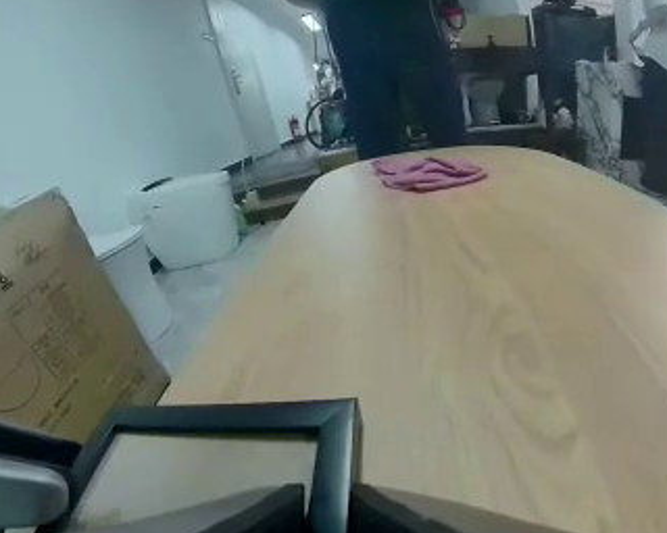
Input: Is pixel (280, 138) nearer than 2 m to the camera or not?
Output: No.
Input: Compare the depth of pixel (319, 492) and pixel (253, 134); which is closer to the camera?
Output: pixel (319, 492)
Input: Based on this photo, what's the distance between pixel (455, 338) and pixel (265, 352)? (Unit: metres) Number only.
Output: 0.117
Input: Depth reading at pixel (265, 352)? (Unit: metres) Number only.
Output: 0.193
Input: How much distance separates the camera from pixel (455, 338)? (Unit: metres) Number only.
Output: 0.170
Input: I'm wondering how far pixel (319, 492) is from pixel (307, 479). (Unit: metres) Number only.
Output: 0.008
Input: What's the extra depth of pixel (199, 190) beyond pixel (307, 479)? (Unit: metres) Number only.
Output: 1.526
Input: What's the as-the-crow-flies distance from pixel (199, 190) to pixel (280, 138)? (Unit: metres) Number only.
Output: 3.266
